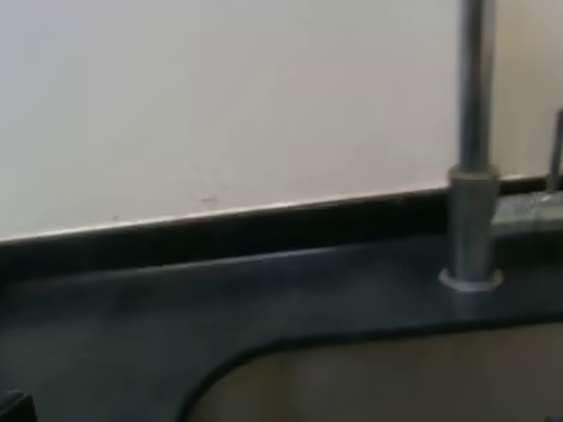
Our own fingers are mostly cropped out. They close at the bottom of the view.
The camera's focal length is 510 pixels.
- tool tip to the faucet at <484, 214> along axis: 29.4 centimetres.
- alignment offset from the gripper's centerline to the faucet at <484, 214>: Right 14.9 centimetres; down 9.0 centimetres.
